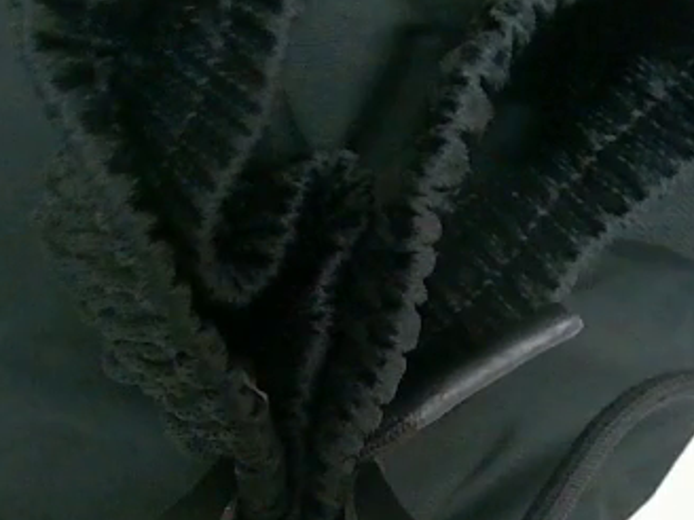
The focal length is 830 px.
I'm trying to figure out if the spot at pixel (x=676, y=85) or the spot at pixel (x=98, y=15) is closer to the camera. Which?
The spot at pixel (x=98, y=15), by the look of it.
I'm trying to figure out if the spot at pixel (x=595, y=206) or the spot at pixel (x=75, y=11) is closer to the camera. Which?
The spot at pixel (x=75, y=11), by the look of it.
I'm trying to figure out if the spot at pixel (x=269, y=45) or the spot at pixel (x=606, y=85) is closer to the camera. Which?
The spot at pixel (x=269, y=45), by the look of it.
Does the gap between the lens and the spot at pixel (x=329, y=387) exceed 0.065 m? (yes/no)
yes
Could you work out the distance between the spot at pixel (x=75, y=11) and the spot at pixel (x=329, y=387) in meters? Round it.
Just about 0.06 m.
